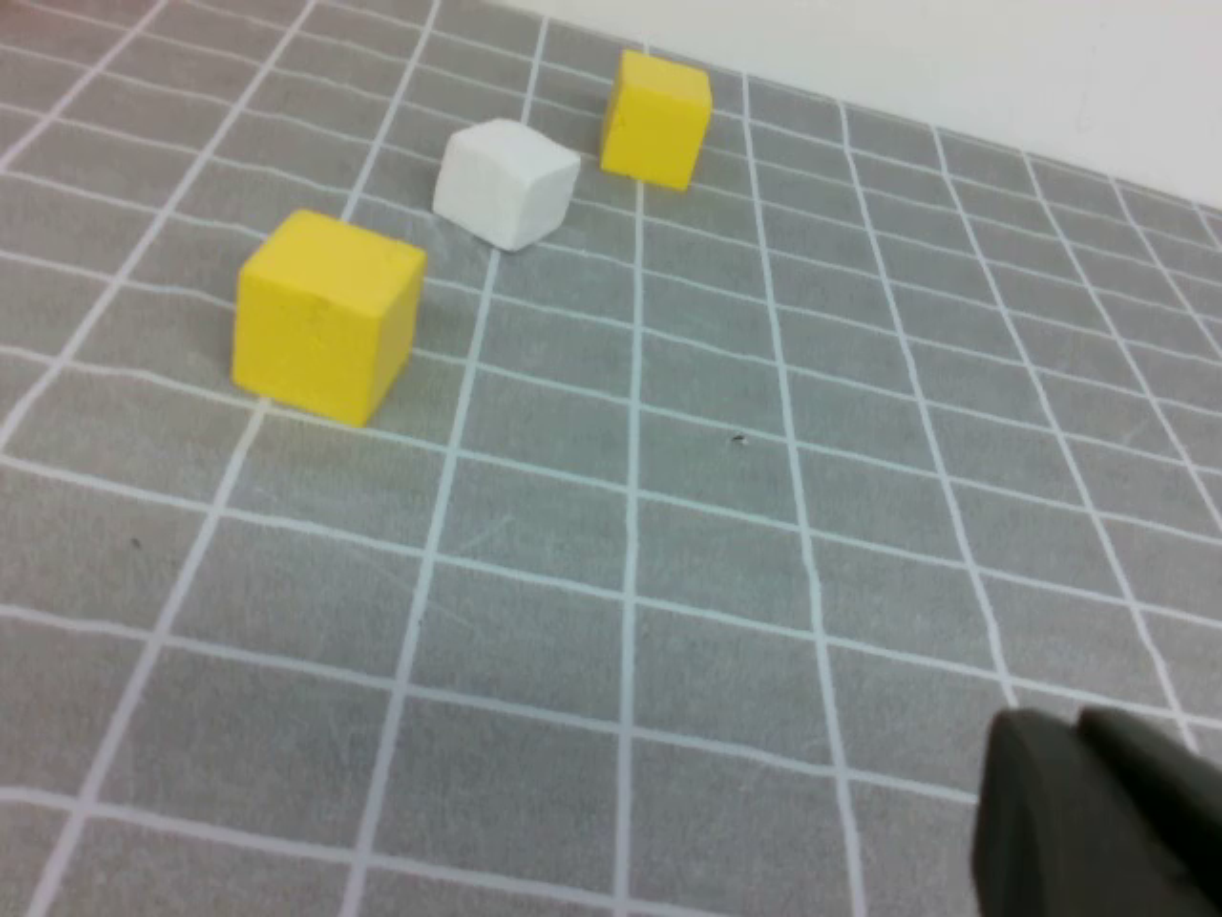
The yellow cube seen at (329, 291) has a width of 4.7cm.
